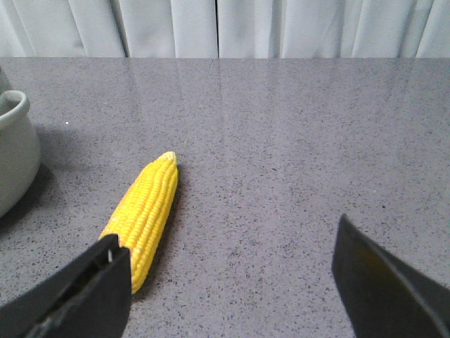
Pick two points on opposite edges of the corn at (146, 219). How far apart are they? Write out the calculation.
Real span: about 4.8 cm
Opposite edges: (115, 209), (164, 226)
Span in pixels = sqrt((164 - 115)^2 + (226 - 209)^2) = 52 px
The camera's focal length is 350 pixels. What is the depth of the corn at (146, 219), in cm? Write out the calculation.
Distance from the camera = focal length * real span / span in pixels = 350 * 4.8 / 52 = 32.3 cm
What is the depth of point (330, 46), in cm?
68.9
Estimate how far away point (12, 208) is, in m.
0.39
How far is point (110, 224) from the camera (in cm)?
30.8
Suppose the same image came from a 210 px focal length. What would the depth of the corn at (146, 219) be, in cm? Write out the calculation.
Distance from the camera = focal length * real span / span in pixels = 210 * 4.8 / 52 = 19.4 cm
